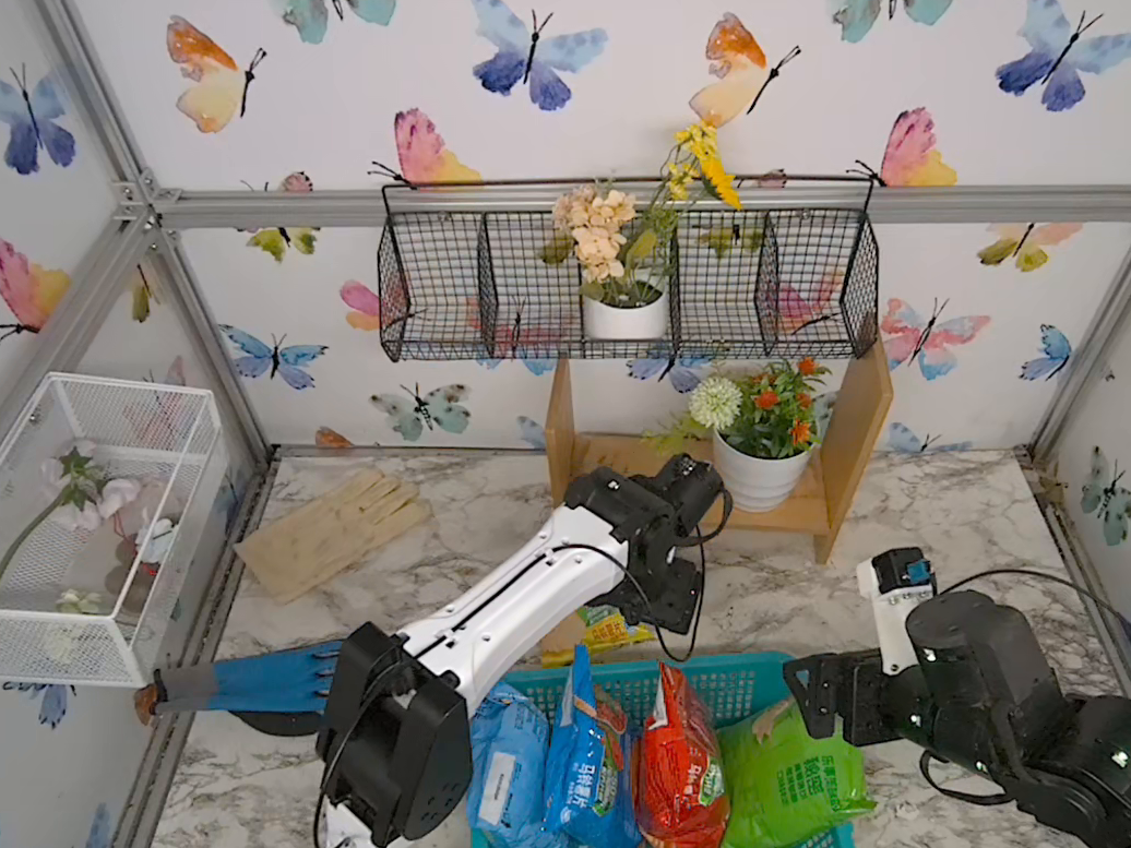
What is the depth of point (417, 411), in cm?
121.4
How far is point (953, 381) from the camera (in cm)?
114.7
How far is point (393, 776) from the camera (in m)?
0.52
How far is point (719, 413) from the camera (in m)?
0.97
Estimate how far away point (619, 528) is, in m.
0.62
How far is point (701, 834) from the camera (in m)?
0.77
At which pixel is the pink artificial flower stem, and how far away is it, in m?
(85, 493), 0.761 m
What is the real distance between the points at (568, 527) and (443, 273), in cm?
52.8
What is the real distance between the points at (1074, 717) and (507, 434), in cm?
87.4
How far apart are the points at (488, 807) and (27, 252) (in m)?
0.69
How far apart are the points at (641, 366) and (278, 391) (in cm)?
52.1
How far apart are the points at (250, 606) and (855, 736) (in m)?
0.80
